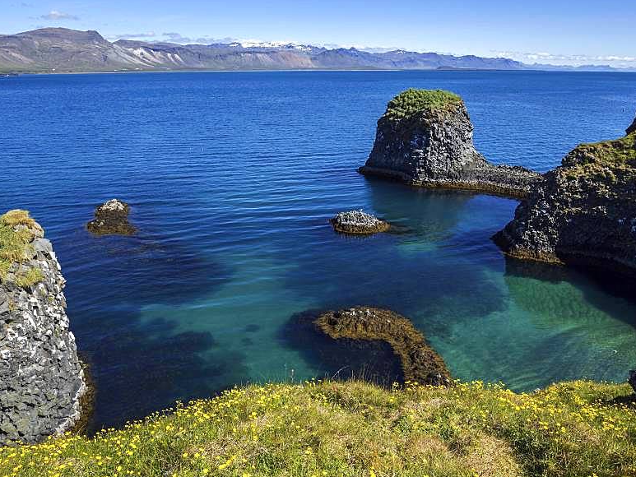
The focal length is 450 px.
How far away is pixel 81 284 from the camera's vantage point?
34.1m

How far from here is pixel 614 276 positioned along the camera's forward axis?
37.3 meters

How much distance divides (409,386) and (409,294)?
1266cm

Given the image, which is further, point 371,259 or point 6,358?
point 371,259

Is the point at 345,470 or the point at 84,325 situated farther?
the point at 84,325

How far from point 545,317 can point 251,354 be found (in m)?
20.8

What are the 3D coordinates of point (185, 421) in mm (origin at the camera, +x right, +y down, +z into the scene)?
(-4686, 6491, 15973)

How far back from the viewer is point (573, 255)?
40.1 m

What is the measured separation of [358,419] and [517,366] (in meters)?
14.8

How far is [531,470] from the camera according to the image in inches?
500

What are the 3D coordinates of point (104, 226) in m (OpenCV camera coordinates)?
(-20.88, -1.16, 44.45)

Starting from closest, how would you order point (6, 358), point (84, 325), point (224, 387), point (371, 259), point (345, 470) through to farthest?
point (345, 470) → point (6, 358) → point (224, 387) → point (84, 325) → point (371, 259)

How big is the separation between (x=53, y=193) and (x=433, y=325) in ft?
160

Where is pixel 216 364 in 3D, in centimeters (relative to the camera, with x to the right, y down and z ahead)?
(-590, 738, 2633)

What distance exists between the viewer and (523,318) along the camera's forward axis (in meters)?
31.6

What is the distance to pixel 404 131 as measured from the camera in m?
67.7

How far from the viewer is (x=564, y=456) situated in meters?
12.7

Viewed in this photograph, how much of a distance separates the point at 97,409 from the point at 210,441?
1247cm

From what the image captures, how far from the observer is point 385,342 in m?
27.9

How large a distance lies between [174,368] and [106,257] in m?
17.3

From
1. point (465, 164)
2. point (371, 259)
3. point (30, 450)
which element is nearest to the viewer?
point (30, 450)

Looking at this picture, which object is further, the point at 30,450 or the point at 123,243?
the point at 123,243

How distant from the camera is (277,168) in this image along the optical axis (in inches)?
2829
